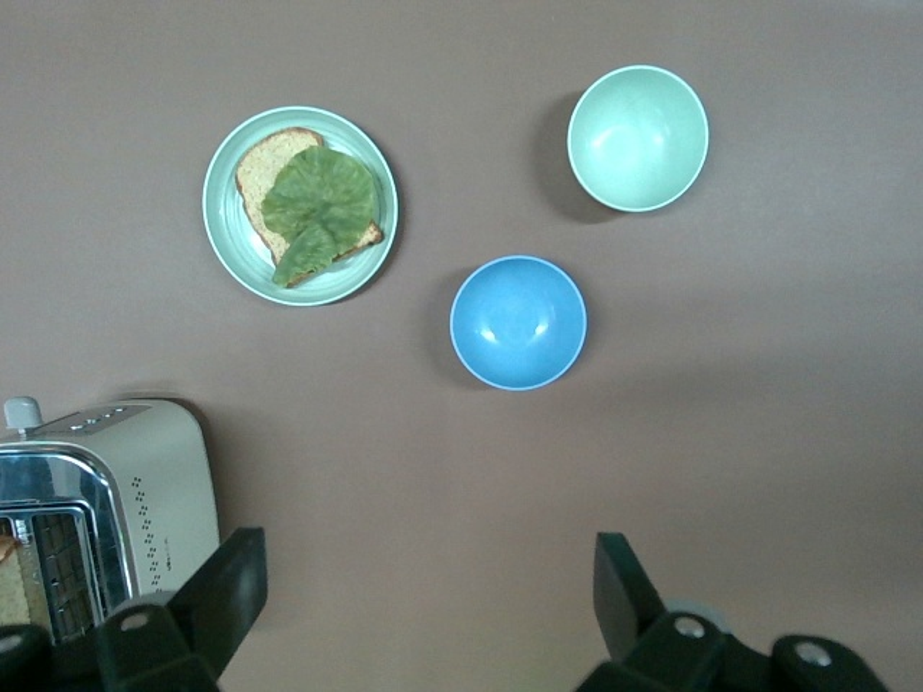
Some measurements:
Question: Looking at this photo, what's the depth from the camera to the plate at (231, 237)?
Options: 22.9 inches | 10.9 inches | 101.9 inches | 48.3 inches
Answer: 22.9 inches

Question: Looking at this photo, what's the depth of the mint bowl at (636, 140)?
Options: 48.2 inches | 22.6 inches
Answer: 22.6 inches

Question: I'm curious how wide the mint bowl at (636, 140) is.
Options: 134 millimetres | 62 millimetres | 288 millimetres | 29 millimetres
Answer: 134 millimetres

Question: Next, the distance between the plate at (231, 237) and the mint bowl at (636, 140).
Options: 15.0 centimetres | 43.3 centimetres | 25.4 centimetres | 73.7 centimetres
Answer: 43.3 centimetres

